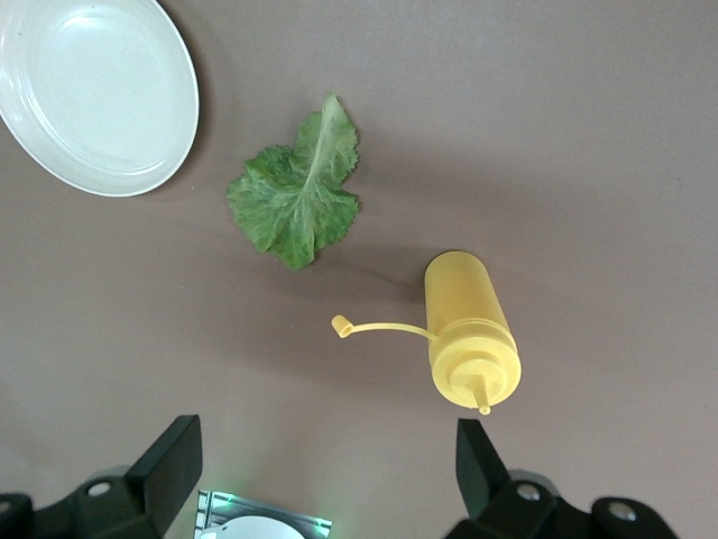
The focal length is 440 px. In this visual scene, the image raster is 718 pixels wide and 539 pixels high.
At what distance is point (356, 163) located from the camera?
41.0 centimetres

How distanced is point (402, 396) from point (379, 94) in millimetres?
334

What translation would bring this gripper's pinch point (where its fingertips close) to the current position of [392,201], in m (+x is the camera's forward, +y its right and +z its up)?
(0.262, 0.041, 0.128)

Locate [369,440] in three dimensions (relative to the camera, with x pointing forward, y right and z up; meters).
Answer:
(0.547, 0.010, -0.214)

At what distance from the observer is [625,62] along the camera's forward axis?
358mm

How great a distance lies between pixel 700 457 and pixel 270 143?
0.60 metres

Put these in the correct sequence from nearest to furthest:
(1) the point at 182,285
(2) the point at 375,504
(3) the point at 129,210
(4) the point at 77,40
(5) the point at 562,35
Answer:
(5) the point at 562,35 < (4) the point at 77,40 < (3) the point at 129,210 < (1) the point at 182,285 < (2) the point at 375,504

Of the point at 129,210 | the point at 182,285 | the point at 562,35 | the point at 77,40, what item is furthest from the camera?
the point at 182,285

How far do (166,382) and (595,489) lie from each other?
0.56m

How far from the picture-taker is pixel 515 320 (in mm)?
461

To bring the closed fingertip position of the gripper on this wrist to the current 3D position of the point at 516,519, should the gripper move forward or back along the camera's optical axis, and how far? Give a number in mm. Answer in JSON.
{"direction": "back", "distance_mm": 69}

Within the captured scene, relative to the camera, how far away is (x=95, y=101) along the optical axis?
0.41 metres

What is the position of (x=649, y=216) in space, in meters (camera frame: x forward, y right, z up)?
(0.406, 0.271, 0.052)

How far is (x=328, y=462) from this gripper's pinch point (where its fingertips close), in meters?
0.45

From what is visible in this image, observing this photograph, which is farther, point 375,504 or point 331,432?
point 375,504

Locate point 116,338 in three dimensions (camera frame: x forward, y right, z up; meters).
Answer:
(0.521, -0.297, -0.081)

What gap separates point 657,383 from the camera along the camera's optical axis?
1.558 ft

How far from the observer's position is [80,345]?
0.53m

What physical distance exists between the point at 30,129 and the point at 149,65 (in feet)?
0.46

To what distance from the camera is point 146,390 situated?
1.802ft

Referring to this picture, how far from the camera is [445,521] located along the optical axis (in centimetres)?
59.2

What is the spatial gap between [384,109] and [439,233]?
12.9 centimetres

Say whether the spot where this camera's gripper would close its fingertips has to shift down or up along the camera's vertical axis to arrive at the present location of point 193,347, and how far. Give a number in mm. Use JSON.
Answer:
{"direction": "down", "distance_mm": 31}

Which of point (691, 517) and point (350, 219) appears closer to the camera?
point (350, 219)

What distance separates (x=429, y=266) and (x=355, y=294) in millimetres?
86

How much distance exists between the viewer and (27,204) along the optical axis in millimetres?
463

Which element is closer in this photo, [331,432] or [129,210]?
[129,210]
